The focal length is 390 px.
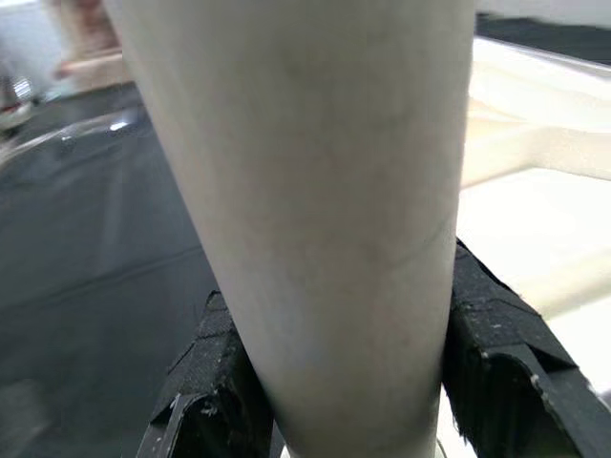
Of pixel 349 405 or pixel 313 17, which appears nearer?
pixel 313 17

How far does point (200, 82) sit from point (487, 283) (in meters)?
0.057

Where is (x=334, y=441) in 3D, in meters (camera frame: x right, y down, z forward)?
(0.005, 0.038, 0.067)

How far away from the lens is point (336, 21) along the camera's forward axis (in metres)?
0.040

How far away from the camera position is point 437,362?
0.214 feet

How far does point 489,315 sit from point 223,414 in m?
0.044

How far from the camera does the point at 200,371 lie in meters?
0.061

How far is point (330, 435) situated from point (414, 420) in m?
0.015

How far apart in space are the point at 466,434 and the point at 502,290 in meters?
0.025

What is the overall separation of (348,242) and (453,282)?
30 millimetres

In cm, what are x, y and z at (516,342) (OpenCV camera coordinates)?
(3.2, 1.8, 5.8)

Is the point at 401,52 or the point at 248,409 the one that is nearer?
the point at 401,52

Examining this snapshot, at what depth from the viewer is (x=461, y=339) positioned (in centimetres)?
6.1

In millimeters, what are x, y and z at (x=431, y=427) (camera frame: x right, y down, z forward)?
(24, 40, 74)

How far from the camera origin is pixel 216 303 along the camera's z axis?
0.075m

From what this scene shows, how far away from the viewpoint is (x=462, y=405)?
64 millimetres

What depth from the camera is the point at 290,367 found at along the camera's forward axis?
58 mm

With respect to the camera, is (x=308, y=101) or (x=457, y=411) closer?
(x=308, y=101)

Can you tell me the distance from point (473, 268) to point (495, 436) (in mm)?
28

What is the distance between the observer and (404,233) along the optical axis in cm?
5.0

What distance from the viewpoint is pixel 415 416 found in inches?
2.67
